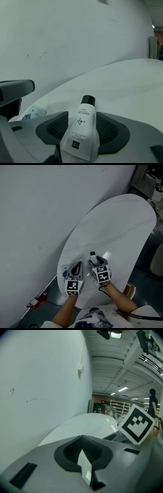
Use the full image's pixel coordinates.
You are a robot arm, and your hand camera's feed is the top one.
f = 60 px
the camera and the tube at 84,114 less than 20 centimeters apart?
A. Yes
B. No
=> A
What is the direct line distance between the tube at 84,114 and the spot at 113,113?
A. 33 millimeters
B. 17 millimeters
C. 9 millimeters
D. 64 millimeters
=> D
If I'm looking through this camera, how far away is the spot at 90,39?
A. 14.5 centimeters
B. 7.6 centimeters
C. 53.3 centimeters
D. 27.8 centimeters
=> D
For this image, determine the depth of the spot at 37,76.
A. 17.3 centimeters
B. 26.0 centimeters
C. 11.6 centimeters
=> B
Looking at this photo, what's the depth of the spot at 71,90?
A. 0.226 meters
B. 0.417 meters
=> A
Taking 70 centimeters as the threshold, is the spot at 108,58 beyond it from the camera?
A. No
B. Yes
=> A
